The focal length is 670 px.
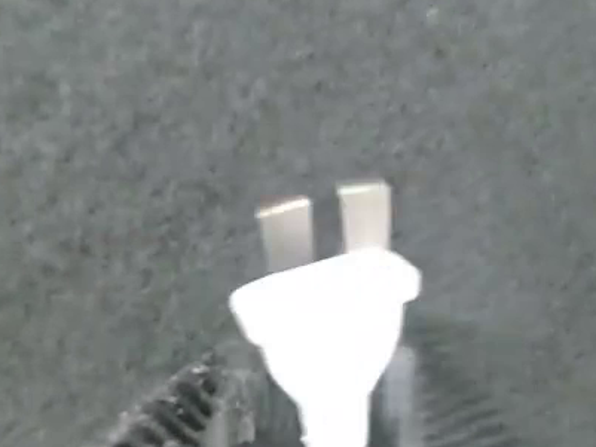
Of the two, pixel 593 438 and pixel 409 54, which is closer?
pixel 409 54

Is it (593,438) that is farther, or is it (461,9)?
(593,438)

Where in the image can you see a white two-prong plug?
(324,318)

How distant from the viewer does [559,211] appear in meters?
0.109

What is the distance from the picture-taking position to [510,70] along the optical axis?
102 millimetres

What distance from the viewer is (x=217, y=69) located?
98 millimetres

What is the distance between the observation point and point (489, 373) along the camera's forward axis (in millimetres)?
115

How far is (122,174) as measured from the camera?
0.329 feet

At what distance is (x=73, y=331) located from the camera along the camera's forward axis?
0.346 ft

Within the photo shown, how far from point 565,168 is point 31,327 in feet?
0.287

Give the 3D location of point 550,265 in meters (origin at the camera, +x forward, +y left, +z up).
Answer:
(0.111, -0.043, -0.007)

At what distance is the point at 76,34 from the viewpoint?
0.095m

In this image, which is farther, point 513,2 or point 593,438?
point 593,438

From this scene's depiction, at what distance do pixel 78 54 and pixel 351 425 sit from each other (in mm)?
67

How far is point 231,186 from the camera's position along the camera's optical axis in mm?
102

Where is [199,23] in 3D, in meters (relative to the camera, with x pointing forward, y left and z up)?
(0.096, 0.013, 0.028)

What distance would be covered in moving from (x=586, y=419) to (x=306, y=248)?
63 mm

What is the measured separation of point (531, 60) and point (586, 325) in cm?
4.7
